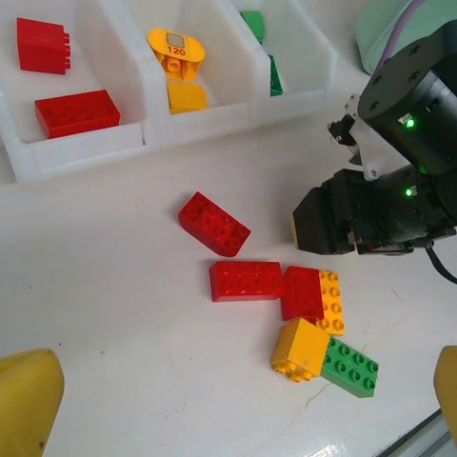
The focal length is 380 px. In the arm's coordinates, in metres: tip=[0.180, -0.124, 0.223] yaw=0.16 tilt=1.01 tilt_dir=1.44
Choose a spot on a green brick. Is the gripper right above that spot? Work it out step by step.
Green brick: pixel (347, 368)
Where the gripper would land: (126, 409)
Gap right in the image ≈ 0.185 m
Gap up in the image ≈ 0.034 m
Image right, in the arm's axes = (cos(yaw), sin(yaw)) = (cos(0.16), sin(0.16)) = (0.987, 0.159)
Image up, in the arm's axes = (-sin(yaw), cos(yaw)) = (-0.159, 0.987)
Move = gap right × image right + gap up × image up = 0.185 × (0.987, 0.159) + 0.034 × (-0.159, 0.987) = (0.177, 0.063) m
New position = tip + move = (0.180, -0.124) + (0.177, 0.063) = (0.357, -0.061) m
Length of the move = √(0.177² + 0.063²) = 0.188 m
Lined up (within 0.02 m)? 0.188 ≥ 0.02, so no
